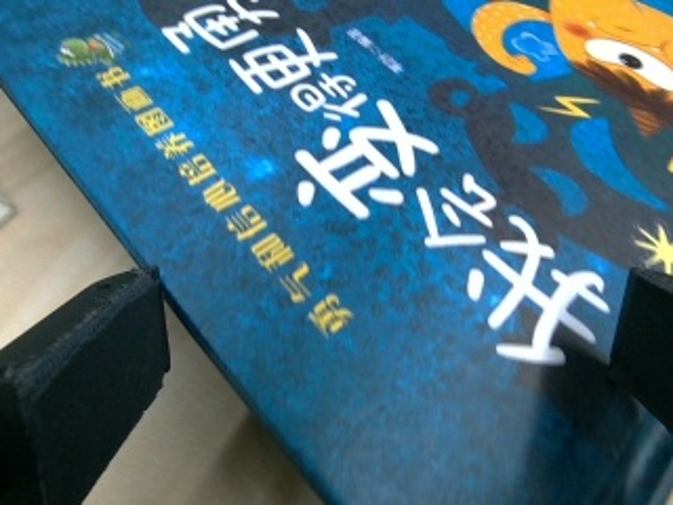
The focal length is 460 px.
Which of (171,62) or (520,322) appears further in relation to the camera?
(171,62)

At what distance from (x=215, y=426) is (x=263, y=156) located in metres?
0.07

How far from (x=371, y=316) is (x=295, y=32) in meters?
0.11

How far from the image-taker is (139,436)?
0.390 ft

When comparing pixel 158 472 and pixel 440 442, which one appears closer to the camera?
pixel 440 442

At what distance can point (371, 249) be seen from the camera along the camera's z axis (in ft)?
0.33

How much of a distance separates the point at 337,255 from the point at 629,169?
9.9 cm

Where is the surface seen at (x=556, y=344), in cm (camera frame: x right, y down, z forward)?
(4.6, 1.9, 9.3)

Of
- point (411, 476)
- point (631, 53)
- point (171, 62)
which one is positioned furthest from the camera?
point (631, 53)

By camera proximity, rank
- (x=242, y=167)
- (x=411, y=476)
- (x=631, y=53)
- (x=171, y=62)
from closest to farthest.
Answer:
(x=411, y=476) < (x=242, y=167) < (x=171, y=62) < (x=631, y=53)

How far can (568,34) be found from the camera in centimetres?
17.8

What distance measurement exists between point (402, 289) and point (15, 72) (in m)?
0.11

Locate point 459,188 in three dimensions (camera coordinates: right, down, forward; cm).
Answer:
(3.2, -1.6, 11.6)

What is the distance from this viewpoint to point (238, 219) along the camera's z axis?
0.329 ft

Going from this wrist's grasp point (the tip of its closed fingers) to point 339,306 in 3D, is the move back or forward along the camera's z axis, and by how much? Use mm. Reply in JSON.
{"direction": "back", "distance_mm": 21}

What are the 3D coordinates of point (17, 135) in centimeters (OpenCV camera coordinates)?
(-11.0, -4.0, 16.0)

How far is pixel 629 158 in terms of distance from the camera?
0.14 m

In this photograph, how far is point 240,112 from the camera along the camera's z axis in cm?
12.2

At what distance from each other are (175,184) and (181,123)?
2.1 cm

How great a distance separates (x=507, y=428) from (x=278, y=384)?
0.142ft

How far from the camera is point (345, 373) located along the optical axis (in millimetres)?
86

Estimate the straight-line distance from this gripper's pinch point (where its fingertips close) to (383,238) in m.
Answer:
0.02

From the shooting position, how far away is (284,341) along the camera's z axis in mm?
87

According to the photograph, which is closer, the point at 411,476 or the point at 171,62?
the point at 411,476

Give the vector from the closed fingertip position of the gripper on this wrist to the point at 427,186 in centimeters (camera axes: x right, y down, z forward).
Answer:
(1.0, -2.4, 0.2)

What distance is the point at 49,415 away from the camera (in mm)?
56

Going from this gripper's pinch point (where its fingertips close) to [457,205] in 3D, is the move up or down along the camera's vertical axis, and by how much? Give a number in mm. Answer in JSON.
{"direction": "up", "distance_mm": 19}
